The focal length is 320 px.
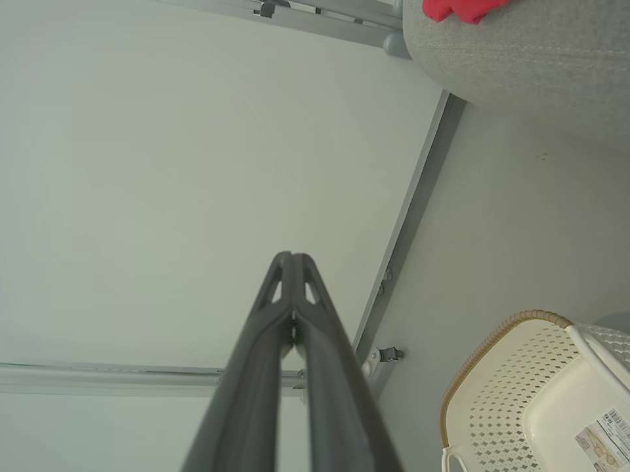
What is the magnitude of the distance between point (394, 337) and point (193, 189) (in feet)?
2.288

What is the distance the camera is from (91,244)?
73.4cm

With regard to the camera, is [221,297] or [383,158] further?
[221,297]

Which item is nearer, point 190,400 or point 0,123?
point 0,123

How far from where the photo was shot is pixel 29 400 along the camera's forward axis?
716 mm

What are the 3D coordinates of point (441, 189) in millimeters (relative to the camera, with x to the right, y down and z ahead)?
(308, -113, 822)

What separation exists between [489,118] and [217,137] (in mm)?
569

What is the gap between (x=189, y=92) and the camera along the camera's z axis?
630 mm

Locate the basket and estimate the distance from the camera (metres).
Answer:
(557,393), 0.491 metres

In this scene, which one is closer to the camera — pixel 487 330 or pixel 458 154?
pixel 487 330

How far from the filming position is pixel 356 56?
2.165 feet

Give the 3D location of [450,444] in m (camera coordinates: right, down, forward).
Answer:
(0.204, 0.315, 0.499)

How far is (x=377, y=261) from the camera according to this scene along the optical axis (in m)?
0.914

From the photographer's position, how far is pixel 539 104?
0.807 feet

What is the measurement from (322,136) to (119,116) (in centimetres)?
43.4

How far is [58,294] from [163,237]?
1.122 feet

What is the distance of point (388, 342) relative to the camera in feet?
3.262

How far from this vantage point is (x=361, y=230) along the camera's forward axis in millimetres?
856
